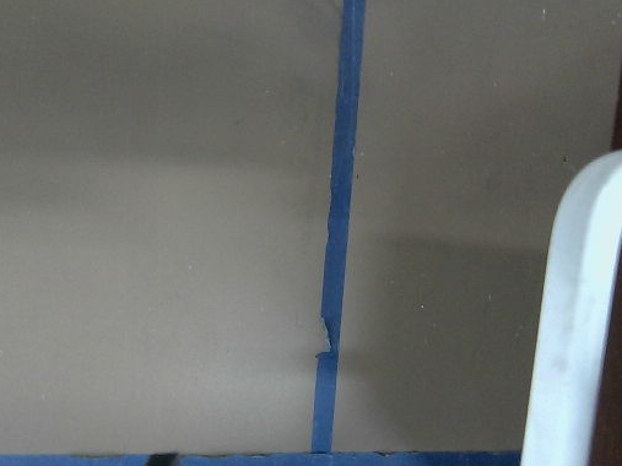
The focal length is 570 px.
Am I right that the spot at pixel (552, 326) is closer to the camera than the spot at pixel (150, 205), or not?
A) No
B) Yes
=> B)
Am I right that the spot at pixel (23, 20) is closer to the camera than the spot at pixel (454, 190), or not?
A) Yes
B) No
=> A)
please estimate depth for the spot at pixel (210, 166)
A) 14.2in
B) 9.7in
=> B)
